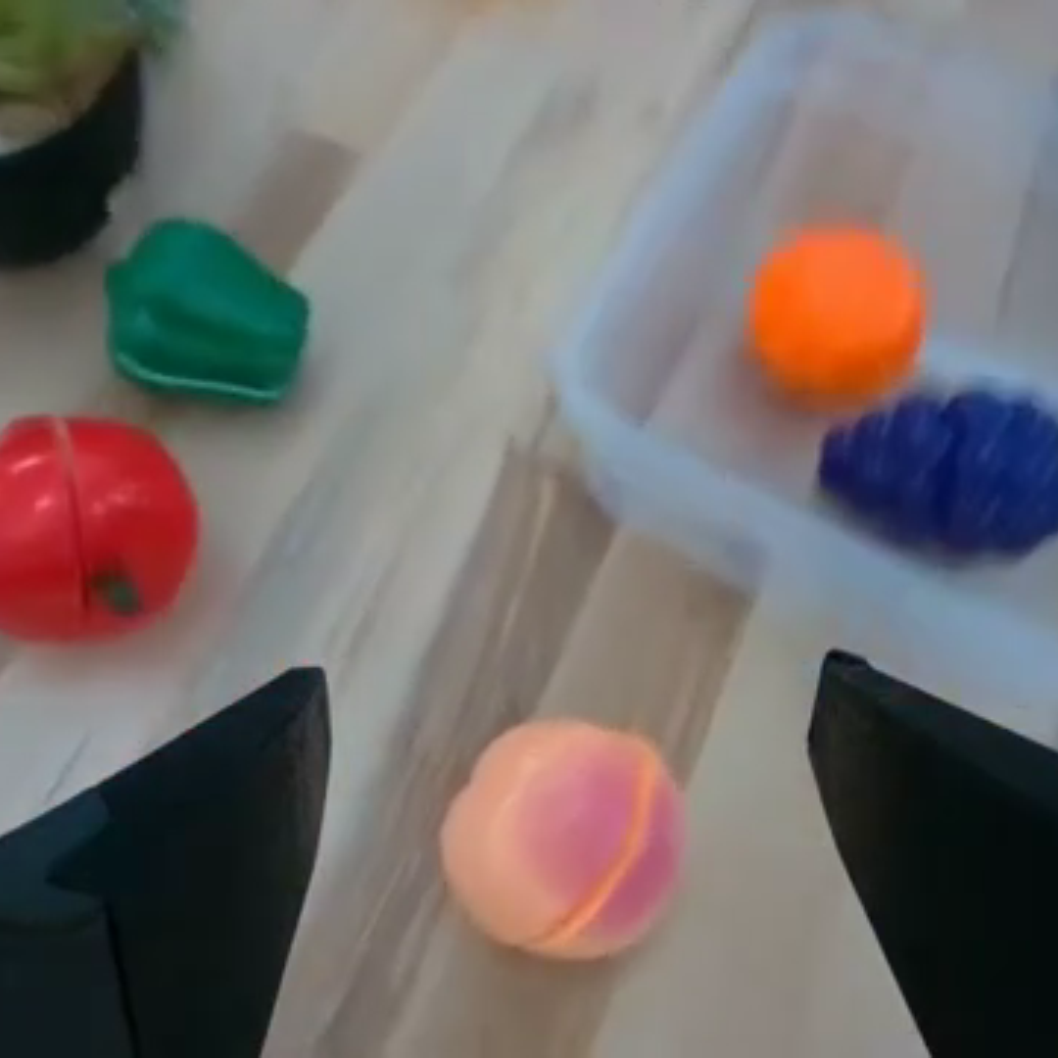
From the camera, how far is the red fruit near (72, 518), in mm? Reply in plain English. The red fruit near (72, 518) sits about 216 mm away.
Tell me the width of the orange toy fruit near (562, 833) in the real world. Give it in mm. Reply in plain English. I'd say 52 mm.
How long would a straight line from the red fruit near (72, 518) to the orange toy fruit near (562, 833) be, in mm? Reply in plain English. Looks like 130 mm.
